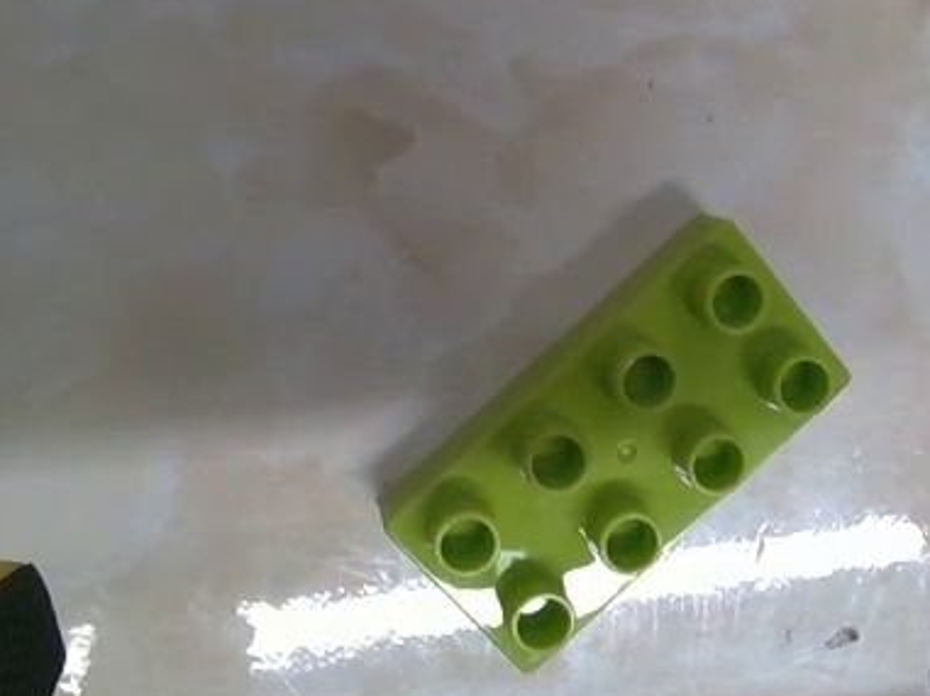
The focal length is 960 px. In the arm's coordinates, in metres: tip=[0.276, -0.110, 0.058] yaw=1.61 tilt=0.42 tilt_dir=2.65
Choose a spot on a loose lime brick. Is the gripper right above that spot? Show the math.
Loose lime brick: at (616, 435)
Where the gripper would land: (433, 497)
Gap right in the image ≈ 0.025 m
Gap up in the image ≈ 0.008 m
Image right, in the arm's axes = (cos(yaw), sin(yaw)) = (cos(1.61), sin(1.61)) = (-0.039, 0.999)
Image up, in the arm's axes = (-sin(yaw), cos(yaw)) = (-0.999, -0.039)
Move = gap right × image right + gap up × image up = 0.025 × (-0.039, 0.999) + 0.008 × (-0.999, -0.039) = (-0.009, 0.025) m
New position = tip + move = (0.276, -0.110) + (-0.009, 0.025) = (0.267, -0.085) m
Distance to move = √((-0.009)² + 0.025²) = 0.027 m
Lined up (within 0.02 m)? 0.027 ≥ 0.02, so no
